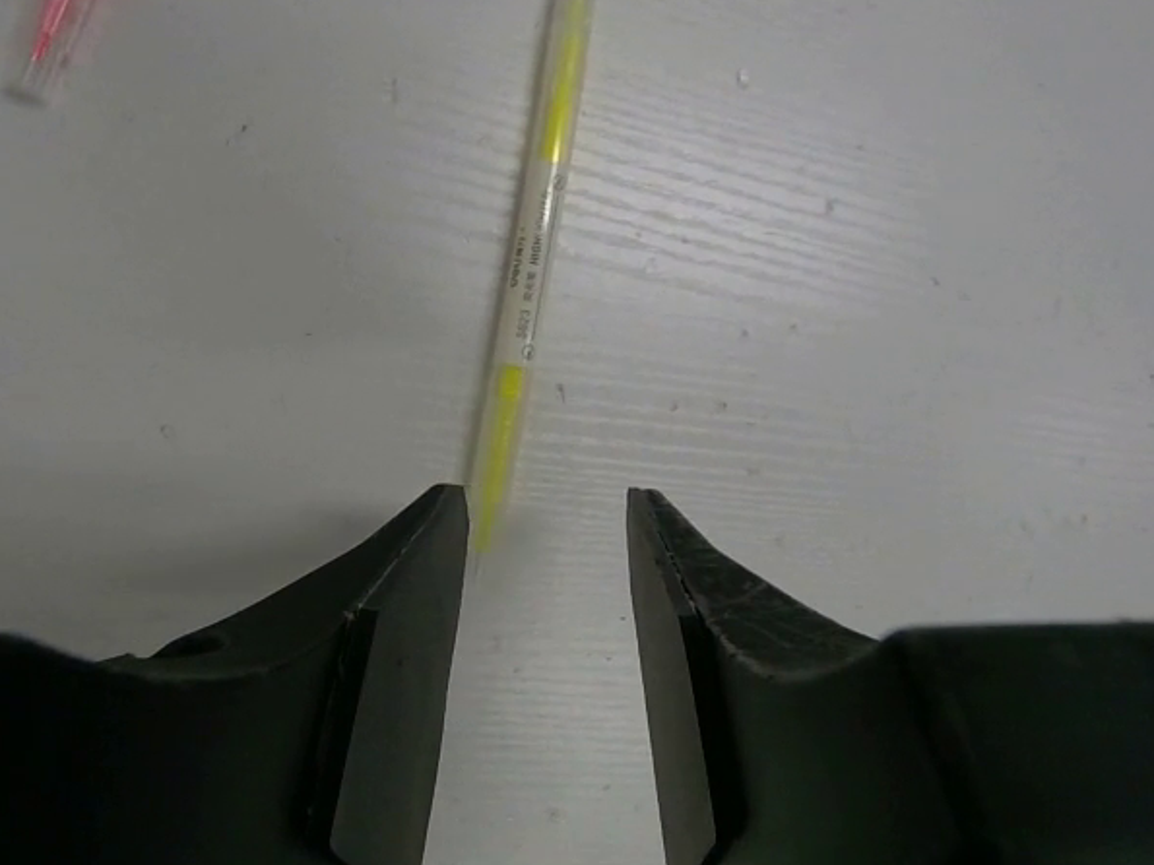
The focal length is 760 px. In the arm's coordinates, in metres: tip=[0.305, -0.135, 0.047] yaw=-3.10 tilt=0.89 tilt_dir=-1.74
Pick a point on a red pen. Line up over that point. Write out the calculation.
Red pen: at (57, 22)
Spot straight below the gripper: (511, 483)
Error right in the picture ~ -0.095 m
Error up in the picture ~ 0.099 m
Picture right, in the arm's axes = (cos(yaw), sin(yaw)) = (cos(-3.10), sin(-3.10)) = (-0.999, -0.042)
Picture up, in the arm's axes = (-sin(yaw), cos(yaw)) = (0.042, -0.999)
Move = error right * picture right + error up * picture up = -0.095 * (-0.999, -0.042) + 0.099 * (0.042, -0.999) = (0.099, -0.095) m
New position = tip + move = (0.305, -0.135) + (0.099, -0.095) = (0.404, -0.230) m
Length of the move = sqrt(0.099**2 + (-0.095)**2) = 0.137 m
Lined up already (within 0.02 m)? 0.137 >= 0.02, so no
